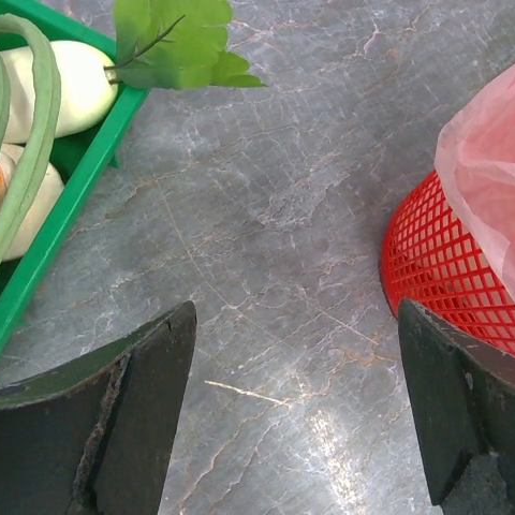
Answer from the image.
Comparing distances from the fingertips to the green tray at [19, 279] and to the white vegetable at [88, 96], the shorter one belongs to the green tray.
